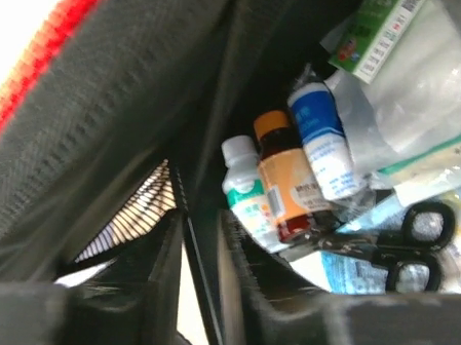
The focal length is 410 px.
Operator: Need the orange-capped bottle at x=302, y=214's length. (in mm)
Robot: Approximately 99 mm.
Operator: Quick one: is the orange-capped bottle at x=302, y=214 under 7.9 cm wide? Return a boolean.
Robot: True
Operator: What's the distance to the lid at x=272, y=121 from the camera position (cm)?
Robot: Approximately 31.2 cm.
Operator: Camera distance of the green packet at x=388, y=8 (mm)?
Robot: Approximately 206 mm.
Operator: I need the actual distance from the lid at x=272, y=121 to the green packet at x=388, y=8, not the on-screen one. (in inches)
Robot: Approximately 4.8 in.
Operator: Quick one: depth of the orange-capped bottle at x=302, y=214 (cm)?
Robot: Approximately 28.3 cm.
